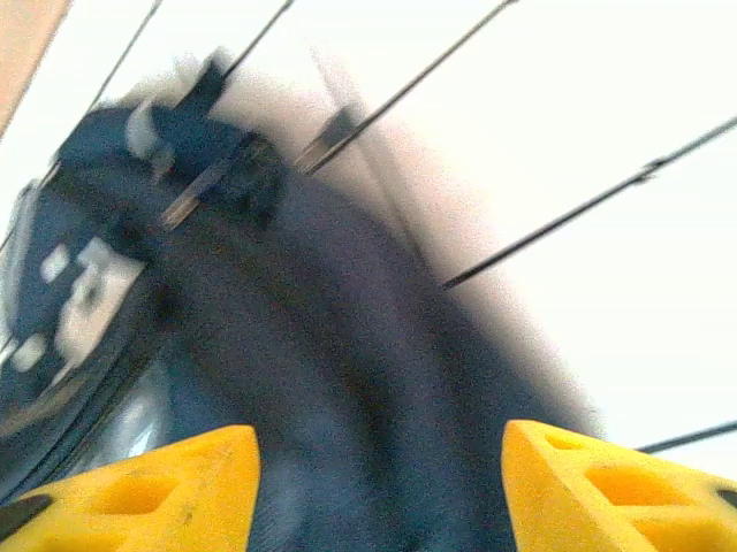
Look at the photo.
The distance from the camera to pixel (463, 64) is 8.6 in.
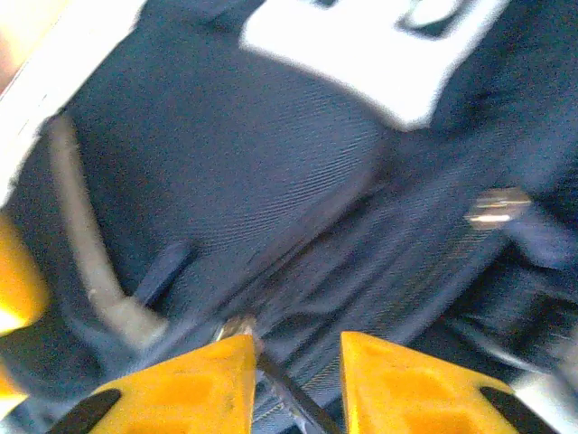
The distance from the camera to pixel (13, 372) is 5.6 in.
